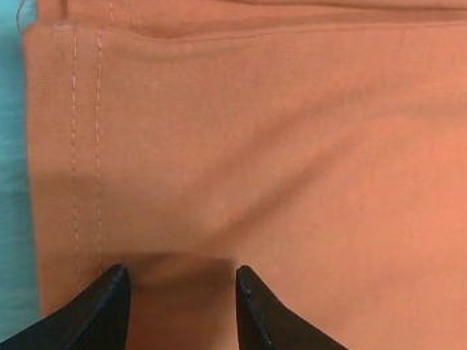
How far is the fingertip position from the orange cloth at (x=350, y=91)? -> 7.4 centimetres
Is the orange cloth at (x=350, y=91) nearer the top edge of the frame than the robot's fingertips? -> yes
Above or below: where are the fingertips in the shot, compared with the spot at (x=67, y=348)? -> above
